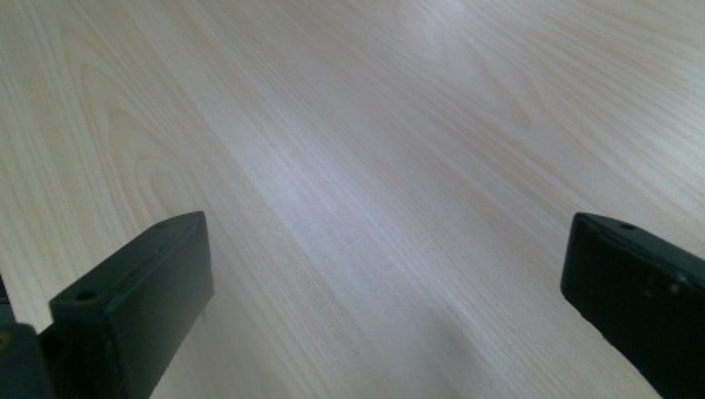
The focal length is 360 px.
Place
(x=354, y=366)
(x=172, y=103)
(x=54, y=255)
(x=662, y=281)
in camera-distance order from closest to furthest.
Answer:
(x=662, y=281), (x=354, y=366), (x=54, y=255), (x=172, y=103)

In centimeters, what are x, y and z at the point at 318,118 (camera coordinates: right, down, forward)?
(-1.7, -4.1, 18.6)

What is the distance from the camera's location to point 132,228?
15.9 centimetres

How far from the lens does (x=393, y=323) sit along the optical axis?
14.1 cm

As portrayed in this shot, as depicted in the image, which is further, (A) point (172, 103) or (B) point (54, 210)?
(A) point (172, 103)

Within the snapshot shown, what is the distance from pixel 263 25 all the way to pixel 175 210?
126 mm

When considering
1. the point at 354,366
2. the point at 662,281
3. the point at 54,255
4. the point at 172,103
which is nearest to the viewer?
the point at 662,281

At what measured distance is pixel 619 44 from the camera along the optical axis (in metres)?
0.210

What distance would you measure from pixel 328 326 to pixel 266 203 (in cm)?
6.1

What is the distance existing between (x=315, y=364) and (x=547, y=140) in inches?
5.95

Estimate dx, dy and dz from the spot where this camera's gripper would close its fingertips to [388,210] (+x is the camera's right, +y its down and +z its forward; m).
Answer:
(0.007, -0.002, 0.050)

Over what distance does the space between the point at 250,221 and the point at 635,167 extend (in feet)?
0.603

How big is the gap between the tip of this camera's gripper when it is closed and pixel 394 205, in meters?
0.053

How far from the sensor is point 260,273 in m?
0.150

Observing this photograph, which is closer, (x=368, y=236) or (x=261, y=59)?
(x=368, y=236)

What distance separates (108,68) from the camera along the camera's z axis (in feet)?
0.665

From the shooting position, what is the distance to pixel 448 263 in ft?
0.497

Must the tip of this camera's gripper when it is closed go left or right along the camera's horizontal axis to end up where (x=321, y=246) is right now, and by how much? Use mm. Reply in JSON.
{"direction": "left", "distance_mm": 22}

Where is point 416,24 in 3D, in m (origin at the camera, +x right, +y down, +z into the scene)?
(0.039, -0.106, 0.219)

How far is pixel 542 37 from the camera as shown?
0.213 m

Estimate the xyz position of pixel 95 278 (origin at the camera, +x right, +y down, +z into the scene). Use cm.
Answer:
(-4.5, 1.4, 6.3)

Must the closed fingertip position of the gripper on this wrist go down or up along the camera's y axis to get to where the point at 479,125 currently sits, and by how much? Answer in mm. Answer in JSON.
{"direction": "up", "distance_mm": 44}

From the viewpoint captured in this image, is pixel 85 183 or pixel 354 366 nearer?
pixel 354 366

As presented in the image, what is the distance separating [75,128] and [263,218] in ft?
0.376

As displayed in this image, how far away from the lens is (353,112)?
18.8cm

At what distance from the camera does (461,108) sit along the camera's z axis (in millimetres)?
189

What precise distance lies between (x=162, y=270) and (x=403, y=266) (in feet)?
0.329
